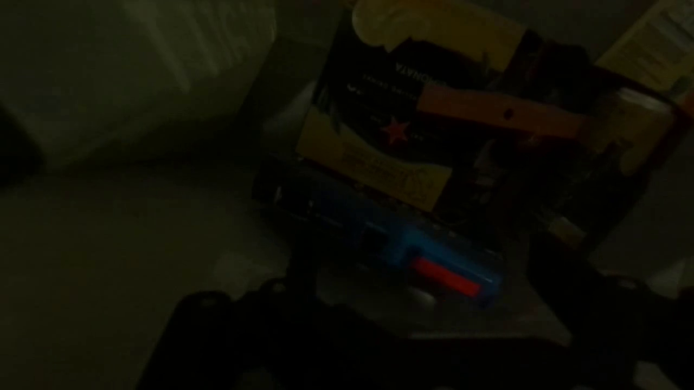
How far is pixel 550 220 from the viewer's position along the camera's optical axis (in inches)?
12.72

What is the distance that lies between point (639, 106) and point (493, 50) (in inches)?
4.50

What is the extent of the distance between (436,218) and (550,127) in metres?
0.112

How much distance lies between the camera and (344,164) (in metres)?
0.311

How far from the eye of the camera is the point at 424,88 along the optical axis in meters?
0.283

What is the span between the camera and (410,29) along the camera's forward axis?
278 mm

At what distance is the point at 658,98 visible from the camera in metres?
0.283

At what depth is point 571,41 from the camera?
0.325m

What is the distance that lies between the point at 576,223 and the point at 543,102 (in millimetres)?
101

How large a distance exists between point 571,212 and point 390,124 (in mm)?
161

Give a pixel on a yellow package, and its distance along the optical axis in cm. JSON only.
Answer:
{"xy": [651, 49], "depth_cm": 31.4}

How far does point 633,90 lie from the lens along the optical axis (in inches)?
11.39

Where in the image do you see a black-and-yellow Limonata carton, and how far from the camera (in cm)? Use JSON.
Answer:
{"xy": [374, 130], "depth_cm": 30.1}

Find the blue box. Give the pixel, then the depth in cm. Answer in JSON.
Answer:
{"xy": [379, 231], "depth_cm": 28.1}

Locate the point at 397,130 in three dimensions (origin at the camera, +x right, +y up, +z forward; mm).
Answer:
(36, 50, 296)

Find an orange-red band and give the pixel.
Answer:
[499, 112]

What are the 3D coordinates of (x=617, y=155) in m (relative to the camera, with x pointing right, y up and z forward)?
(0.199, 0.031, 0.296)

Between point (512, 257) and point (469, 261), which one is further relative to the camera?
point (512, 257)

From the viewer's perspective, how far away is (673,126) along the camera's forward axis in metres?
0.284
